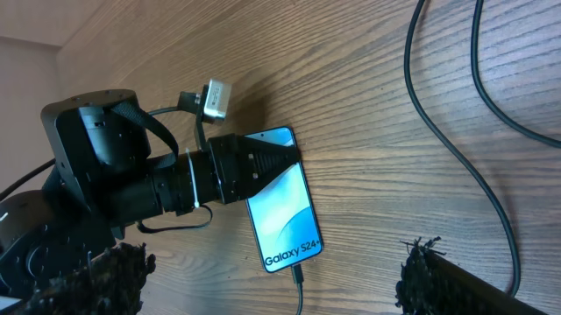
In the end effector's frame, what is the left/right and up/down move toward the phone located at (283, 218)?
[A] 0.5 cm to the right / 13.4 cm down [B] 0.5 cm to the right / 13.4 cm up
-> [A] 0.5 cm to the right / 13.4 cm down
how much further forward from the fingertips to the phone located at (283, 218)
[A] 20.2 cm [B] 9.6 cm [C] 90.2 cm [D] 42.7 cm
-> [A] 20.2 cm
